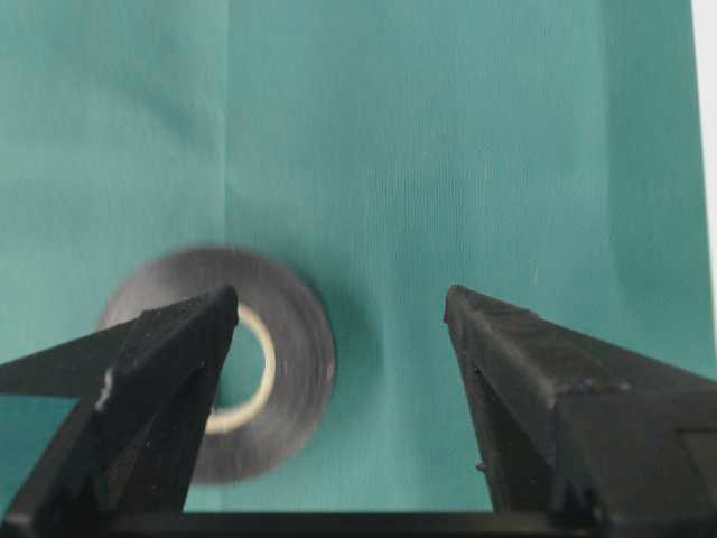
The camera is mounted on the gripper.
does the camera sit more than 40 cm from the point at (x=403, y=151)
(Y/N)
N
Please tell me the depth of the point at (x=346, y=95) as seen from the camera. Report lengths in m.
It's 0.228 m away.
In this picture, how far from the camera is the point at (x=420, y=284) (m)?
Roughly 0.222 m.
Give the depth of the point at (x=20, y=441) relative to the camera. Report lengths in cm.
That's 8.0 cm.
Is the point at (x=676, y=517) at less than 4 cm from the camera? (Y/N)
N
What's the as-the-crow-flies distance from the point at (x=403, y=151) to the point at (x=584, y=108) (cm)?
Around 5.7 cm, point to point.
